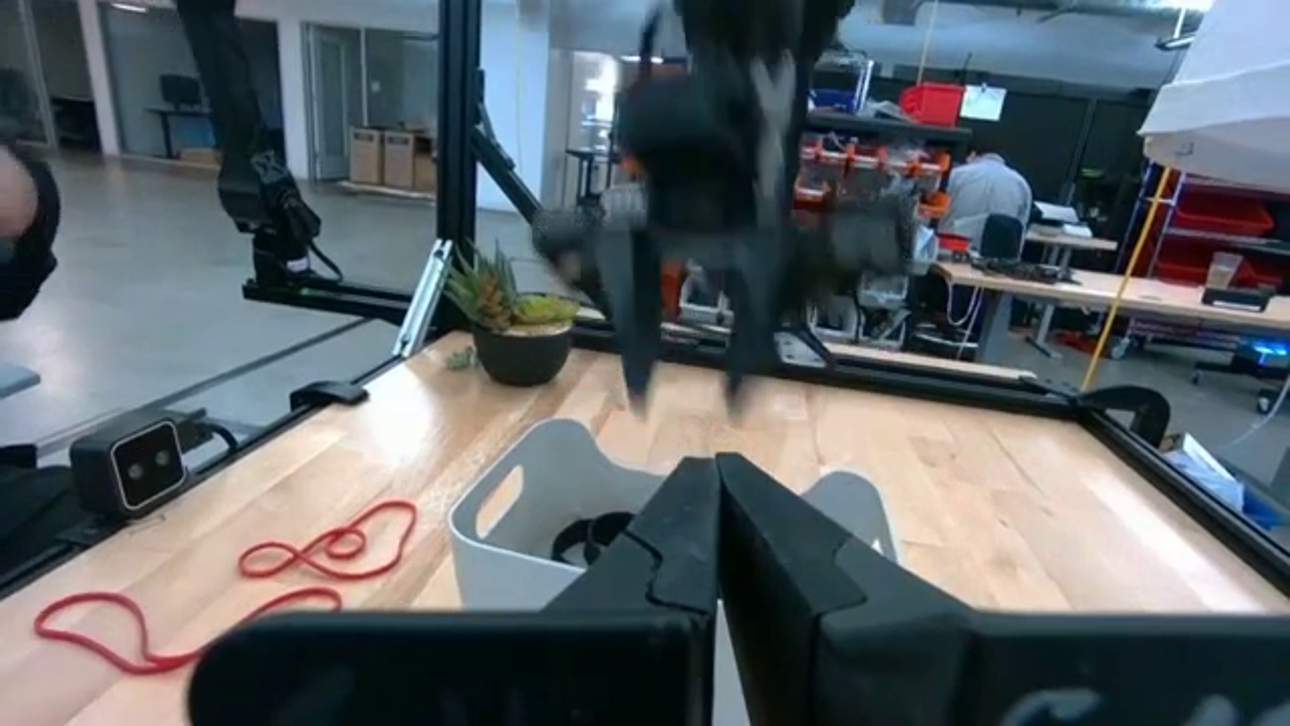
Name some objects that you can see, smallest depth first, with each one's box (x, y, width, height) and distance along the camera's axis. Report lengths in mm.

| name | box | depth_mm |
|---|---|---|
| black camera | [71, 411, 116, 107] | 372 |
| white plastic bin | [449, 419, 450, 307] | 386 |
| potted succulent plant | [445, 248, 135, 139] | 608 |
| red plastic bin | [899, 83, 66, 44] | 2119 |
| red plastic bin | [1171, 190, 105, 48] | 3548 |
| cardboard box | [349, 127, 34, 59] | 4777 |
| cardboard box | [383, 131, 48, 59] | 4780 |
| cardboard box | [413, 153, 24, 41] | 4810 |

